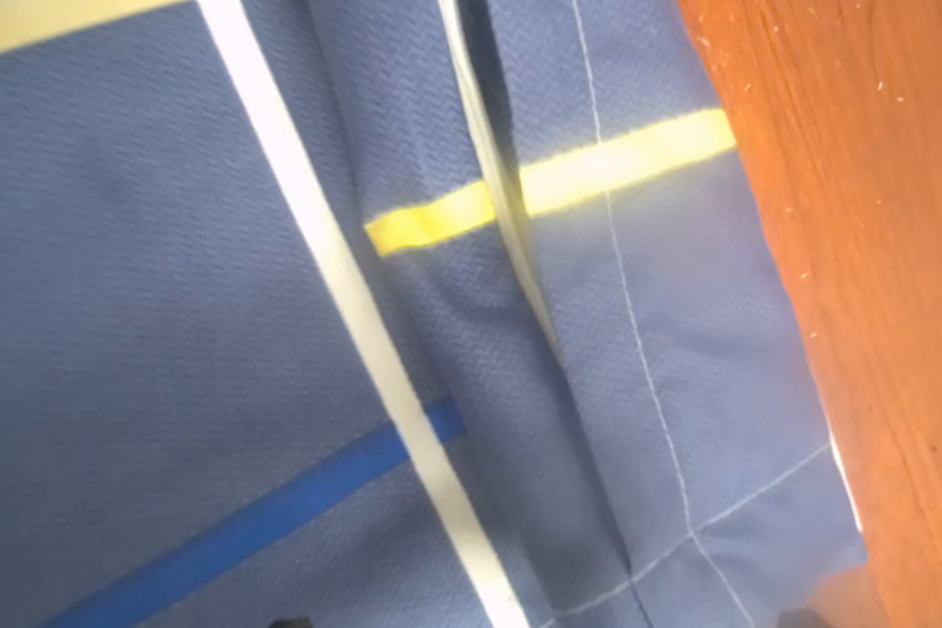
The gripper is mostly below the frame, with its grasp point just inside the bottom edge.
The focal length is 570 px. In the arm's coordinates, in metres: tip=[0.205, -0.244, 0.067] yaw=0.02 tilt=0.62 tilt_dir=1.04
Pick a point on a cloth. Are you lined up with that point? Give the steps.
Cloth: at (180, 370)
Where the gripper would land, going straight down: (484, 526)
Gap right in the picture ~ -0.066 m
Gap up in the picture ~ 0.038 m
Picture right, in the arm's axes = (cos(yaw), sin(yaw)) = (cos(0.02), sin(0.02)) = (1.000, 0.020)
Picture up, in the arm's axes = (-sin(yaw), cos(yaw)) = (-0.020, 1.000)
Move = gap right * picture right + gap up * picture up = -0.066 * (1.000, 0.020) + 0.038 * (-0.020, 1.000) = (-0.067, 0.037) m
Goal = tip + move = (0.205, -0.244) + (-0.067, 0.037) = (0.138, -0.207) m
Distance to move = sqrt((-0.067)**2 + 0.037**2) = 0.077 m
Lined up (within 0.02 m)? 0.077 >= 0.02, so no
